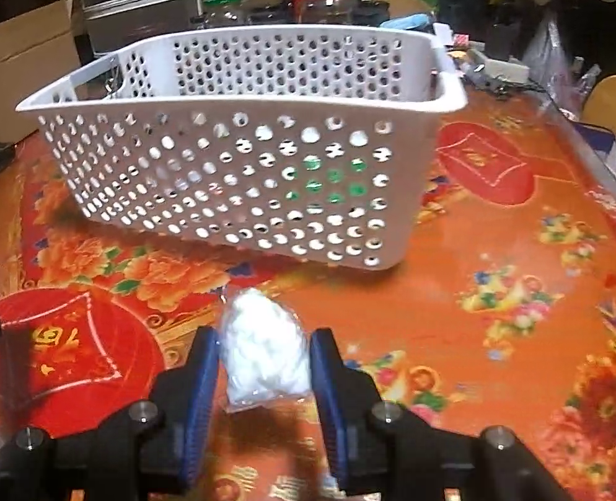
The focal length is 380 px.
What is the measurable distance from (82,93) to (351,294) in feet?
0.933

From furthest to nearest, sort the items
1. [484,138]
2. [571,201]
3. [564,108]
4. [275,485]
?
[564,108] > [484,138] > [571,201] > [275,485]

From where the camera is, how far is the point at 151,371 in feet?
0.659

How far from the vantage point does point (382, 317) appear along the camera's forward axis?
0.229 m

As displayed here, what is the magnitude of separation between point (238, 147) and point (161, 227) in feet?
0.358

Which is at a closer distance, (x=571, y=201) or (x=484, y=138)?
(x=571, y=201)

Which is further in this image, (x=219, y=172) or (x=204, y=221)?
(x=204, y=221)

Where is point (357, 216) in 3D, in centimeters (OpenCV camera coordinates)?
(2.7, -1.9, 21.0)

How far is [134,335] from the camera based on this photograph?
219 mm

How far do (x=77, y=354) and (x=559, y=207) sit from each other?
418 mm

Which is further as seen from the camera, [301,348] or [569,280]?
[569,280]

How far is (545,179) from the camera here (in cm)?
34.3

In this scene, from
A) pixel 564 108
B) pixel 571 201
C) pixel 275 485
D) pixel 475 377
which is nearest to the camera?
pixel 275 485

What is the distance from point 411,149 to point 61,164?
246mm

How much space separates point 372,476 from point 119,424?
5.4cm

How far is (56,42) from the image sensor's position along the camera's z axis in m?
0.464

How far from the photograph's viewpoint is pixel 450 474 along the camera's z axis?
0.225 ft

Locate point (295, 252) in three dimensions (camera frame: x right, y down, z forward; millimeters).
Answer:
(-8, 1, 245)

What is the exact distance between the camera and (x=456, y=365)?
20.2 cm

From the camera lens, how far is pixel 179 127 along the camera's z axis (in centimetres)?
18.7

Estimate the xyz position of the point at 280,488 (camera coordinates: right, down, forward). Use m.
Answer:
(-0.010, 0.112, 0.155)

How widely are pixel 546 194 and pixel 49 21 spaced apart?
73.8cm

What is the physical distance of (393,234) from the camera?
0.217 m
